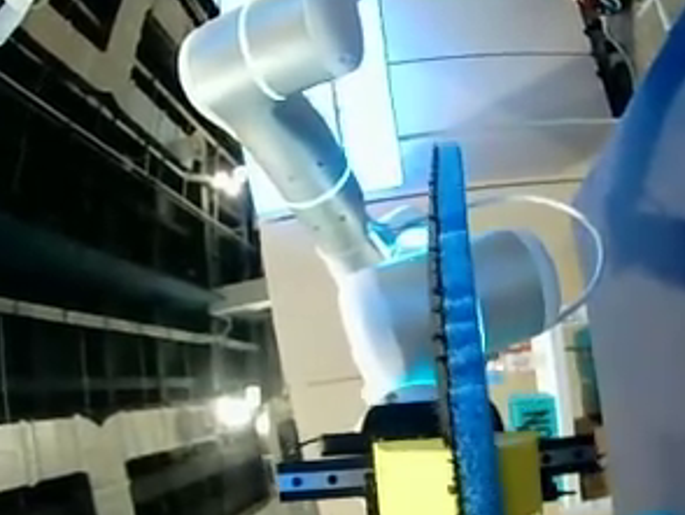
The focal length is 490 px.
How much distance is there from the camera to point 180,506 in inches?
177.34

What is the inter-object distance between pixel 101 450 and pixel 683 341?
14.783 feet

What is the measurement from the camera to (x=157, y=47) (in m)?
5.07

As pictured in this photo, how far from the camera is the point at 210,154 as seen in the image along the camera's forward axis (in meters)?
6.08

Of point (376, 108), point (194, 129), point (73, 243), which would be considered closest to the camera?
point (376, 108)

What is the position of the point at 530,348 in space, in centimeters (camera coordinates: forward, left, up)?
(188.5, -76.4, -36.3)

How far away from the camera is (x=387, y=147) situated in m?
2.03

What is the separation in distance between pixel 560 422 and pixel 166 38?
5.59 meters

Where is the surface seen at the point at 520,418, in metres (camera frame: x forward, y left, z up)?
(1.701, -0.668, -0.603)

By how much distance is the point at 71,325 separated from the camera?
390.3 cm

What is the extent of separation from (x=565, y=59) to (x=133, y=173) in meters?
4.22

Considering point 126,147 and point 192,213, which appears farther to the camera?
point 192,213

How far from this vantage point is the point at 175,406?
16.041 feet

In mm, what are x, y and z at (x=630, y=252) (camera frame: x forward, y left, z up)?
(708, -460, 26)

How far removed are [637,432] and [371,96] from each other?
1642 millimetres

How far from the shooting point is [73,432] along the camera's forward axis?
11.867 ft

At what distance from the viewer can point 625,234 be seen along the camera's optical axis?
723 millimetres

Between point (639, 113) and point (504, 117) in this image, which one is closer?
point (639, 113)

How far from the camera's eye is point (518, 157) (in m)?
2.26

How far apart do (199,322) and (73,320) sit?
5.969 feet

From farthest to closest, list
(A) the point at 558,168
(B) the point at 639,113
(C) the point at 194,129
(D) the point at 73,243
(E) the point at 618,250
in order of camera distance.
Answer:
1. (C) the point at 194,129
2. (D) the point at 73,243
3. (A) the point at 558,168
4. (E) the point at 618,250
5. (B) the point at 639,113

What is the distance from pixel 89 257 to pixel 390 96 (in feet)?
11.42

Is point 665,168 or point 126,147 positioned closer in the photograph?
point 665,168
